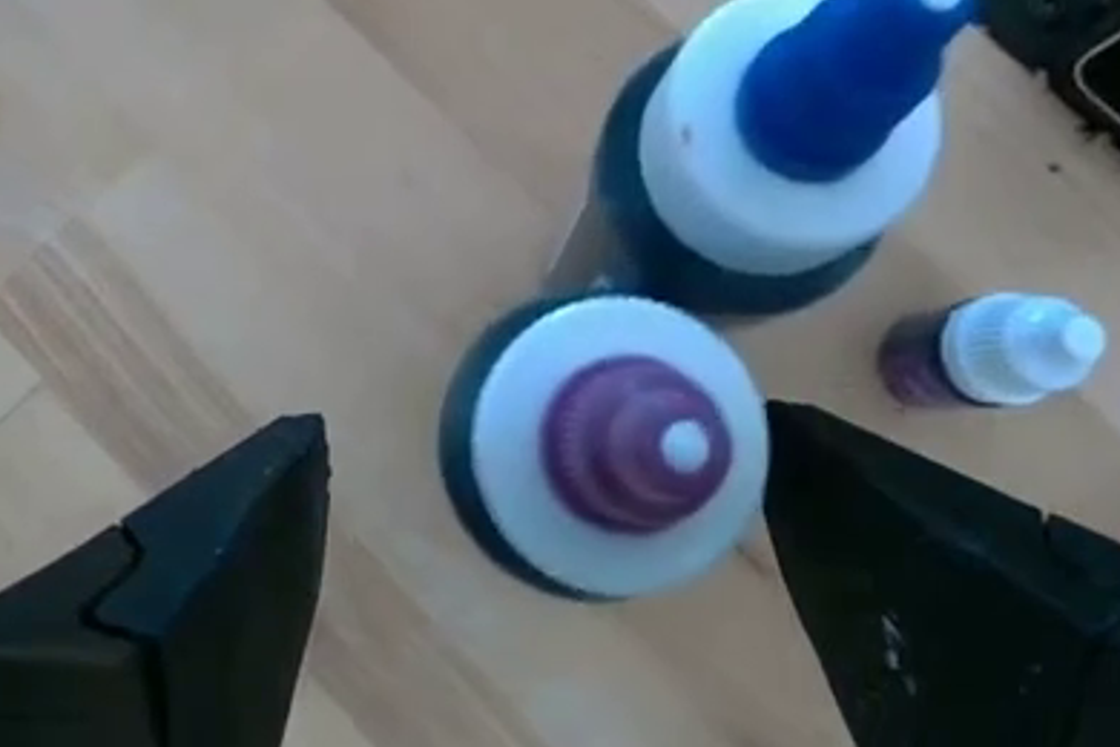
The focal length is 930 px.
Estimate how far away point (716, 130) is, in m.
0.080
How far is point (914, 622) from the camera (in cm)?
7.7
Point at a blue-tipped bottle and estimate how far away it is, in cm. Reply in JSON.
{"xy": [791, 130], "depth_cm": 7.4}
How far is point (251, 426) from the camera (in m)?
0.167
